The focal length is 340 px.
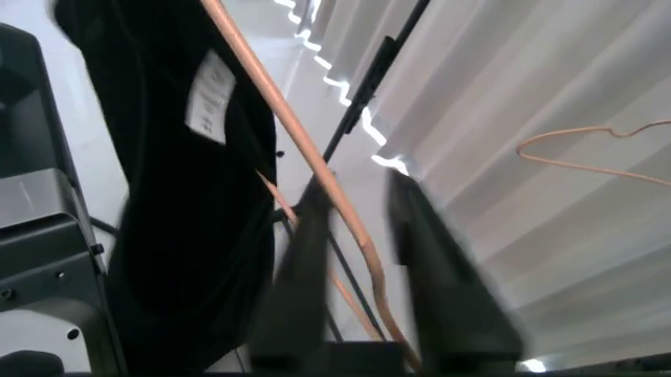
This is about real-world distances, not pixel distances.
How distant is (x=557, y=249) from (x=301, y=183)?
919 mm

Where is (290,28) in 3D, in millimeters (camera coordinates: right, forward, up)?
(-241, 1898, 903)

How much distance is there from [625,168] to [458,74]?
0.580 meters

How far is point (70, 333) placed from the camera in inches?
10.08

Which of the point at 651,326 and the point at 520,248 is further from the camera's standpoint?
the point at 520,248

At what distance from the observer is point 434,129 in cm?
139.3

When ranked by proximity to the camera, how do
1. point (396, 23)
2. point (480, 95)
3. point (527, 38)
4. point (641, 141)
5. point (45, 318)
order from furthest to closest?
point (396, 23), point (480, 95), point (527, 38), point (641, 141), point (45, 318)

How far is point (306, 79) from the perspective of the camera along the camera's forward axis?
1.717 m

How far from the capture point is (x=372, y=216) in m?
1.379

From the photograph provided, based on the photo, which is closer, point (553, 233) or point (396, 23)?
point (553, 233)

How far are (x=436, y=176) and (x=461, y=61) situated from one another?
1.556 ft

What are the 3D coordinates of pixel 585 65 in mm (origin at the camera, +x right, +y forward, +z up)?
(677, 900, 334)

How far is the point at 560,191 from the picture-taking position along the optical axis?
1034mm

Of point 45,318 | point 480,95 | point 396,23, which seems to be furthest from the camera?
point 396,23

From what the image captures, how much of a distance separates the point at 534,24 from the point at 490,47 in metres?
0.142

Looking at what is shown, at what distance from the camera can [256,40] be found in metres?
1.741

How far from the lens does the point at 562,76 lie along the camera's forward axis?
95.2cm

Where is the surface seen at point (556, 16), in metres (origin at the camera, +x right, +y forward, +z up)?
(0.616, 0.928, 0.480)

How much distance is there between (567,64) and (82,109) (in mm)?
1544

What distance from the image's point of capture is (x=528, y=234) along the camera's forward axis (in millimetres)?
1157

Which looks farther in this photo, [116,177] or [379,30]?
[379,30]

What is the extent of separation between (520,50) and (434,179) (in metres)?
0.591

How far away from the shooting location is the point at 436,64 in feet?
4.090
